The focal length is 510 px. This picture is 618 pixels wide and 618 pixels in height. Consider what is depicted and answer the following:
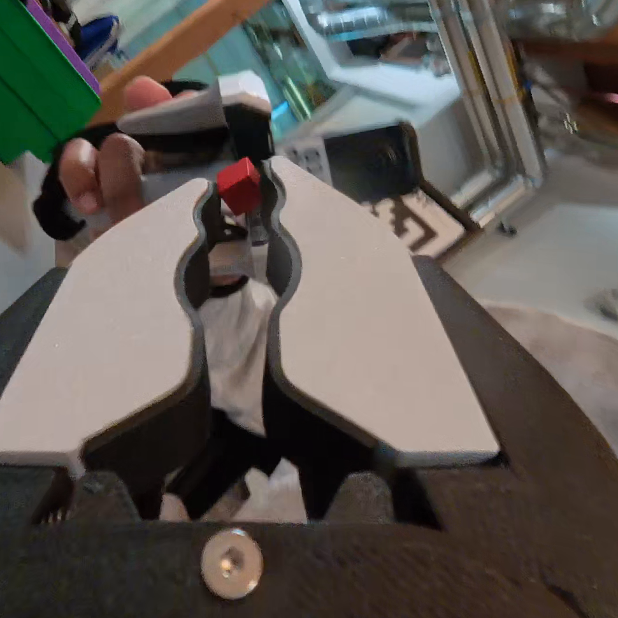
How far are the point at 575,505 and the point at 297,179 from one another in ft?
0.25

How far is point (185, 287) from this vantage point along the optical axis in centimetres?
9.2

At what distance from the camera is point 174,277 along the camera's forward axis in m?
0.09

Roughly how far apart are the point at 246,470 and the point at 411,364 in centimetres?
45.8

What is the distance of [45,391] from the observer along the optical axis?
7.0 cm

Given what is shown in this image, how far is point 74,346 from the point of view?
76mm

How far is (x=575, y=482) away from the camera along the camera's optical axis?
7.0cm

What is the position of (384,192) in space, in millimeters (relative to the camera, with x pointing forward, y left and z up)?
(285, -41, 67)

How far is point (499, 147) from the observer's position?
3226 mm

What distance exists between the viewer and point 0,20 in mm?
327

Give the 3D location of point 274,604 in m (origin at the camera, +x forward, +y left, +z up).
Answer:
(0.053, 0.004, -0.026)

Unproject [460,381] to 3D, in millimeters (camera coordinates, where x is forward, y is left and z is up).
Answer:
(79, -21, -9)

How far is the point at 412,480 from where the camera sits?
0.07m

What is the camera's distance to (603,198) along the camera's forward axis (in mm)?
3137
